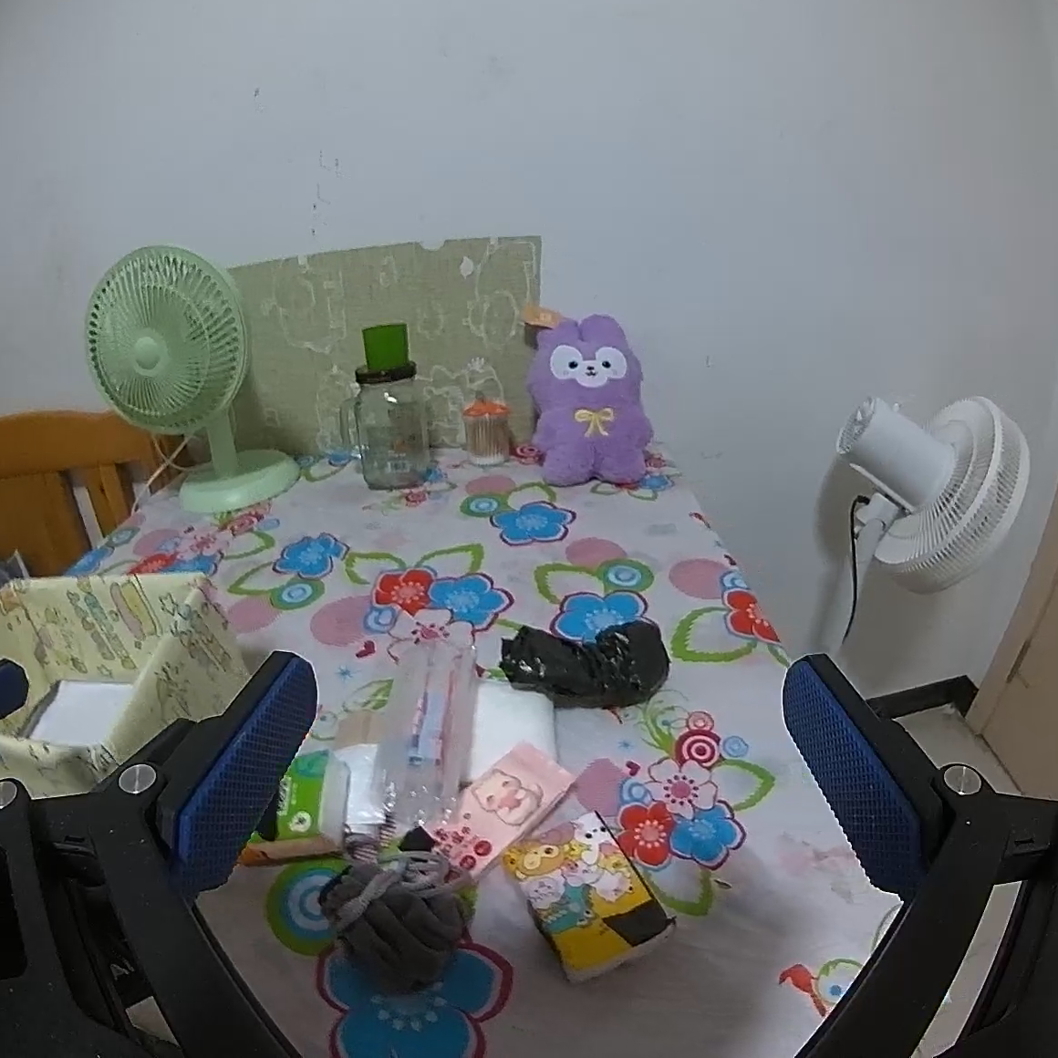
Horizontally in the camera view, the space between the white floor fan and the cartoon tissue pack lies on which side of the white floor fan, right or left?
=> left
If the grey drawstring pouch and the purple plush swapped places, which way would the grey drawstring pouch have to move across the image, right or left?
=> right
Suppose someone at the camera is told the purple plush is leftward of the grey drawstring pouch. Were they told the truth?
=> no
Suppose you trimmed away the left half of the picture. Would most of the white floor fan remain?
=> yes
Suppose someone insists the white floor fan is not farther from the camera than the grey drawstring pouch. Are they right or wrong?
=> wrong
